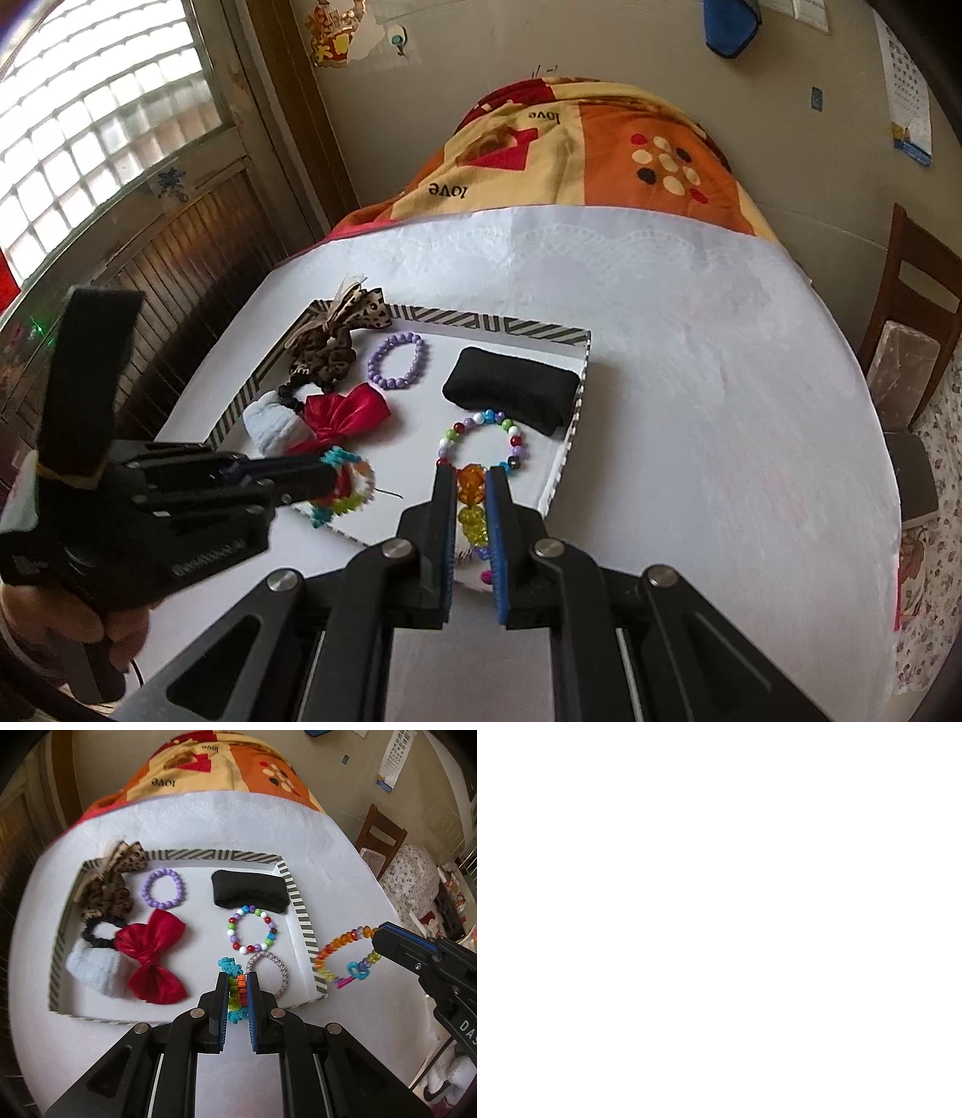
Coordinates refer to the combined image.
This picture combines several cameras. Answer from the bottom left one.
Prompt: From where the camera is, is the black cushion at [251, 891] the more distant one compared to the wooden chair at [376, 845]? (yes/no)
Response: no

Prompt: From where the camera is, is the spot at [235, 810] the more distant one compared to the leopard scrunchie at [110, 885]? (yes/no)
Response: yes

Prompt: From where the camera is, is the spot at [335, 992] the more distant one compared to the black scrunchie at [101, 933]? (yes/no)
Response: yes

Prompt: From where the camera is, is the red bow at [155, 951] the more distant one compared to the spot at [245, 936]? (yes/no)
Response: no

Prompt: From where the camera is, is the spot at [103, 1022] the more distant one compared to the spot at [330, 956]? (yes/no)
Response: no

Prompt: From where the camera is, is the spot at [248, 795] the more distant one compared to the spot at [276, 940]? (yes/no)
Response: yes

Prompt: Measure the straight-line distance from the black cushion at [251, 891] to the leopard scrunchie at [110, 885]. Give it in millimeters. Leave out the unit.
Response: 201

